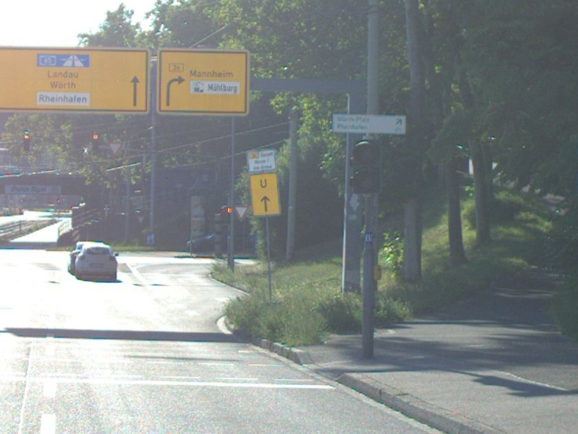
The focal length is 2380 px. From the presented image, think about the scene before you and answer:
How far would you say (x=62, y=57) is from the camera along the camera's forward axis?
61819 millimetres

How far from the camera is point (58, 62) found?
6181 cm

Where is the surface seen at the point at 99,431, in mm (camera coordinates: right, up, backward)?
(-1551, -1745, -19462)

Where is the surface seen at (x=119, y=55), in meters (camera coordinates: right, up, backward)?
(-4.40, 4.18, -61.93)

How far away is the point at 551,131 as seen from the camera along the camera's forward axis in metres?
41.3

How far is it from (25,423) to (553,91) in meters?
19.1

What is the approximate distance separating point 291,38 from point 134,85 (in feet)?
35.8

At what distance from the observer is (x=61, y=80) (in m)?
61.8

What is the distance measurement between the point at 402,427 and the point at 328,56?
53.2 metres

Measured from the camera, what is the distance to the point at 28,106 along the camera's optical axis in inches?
2433

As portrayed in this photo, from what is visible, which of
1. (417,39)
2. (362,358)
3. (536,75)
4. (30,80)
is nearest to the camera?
(362,358)

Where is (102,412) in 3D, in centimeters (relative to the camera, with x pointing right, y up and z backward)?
(-170, -177, -2155)

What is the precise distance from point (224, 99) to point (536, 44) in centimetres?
2440

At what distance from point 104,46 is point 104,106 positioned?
1.54m

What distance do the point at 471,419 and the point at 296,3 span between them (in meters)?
56.2

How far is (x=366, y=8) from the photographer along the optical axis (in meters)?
73.1

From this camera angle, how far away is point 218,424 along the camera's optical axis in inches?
817

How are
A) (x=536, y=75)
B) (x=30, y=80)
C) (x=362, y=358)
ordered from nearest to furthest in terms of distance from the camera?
(x=362, y=358) → (x=536, y=75) → (x=30, y=80)

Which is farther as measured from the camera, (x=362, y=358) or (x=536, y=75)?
(x=536, y=75)

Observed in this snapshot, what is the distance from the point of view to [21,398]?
23.1 metres

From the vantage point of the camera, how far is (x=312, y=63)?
73188 millimetres

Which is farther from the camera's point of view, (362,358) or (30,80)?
(30,80)
